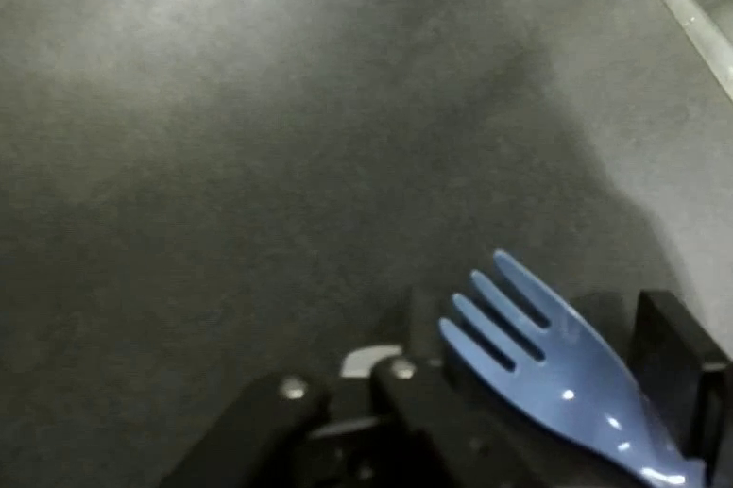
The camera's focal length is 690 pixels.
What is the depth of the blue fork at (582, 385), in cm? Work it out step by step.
Actual size ≈ 2.3 cm
Edges: (547, 427), (612, 351)
Apparent size = √((612 - 547)² + (427 - 351)²) = 100 px
Depth = focal length × actual size / apparent size = 690 × 2.3 / 100 = 15.9 cm
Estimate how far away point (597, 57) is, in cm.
17.6
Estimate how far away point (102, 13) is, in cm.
16.5
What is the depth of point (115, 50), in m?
0.165
